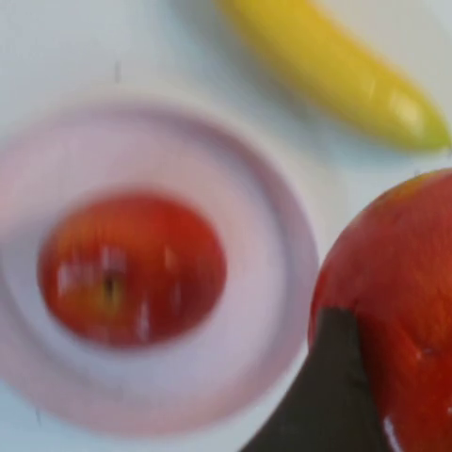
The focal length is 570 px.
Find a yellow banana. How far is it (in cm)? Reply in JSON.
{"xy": [316, 56], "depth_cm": 25.7}
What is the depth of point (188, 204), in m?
0.29
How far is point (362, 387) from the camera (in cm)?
8.0
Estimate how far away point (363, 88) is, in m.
0.26
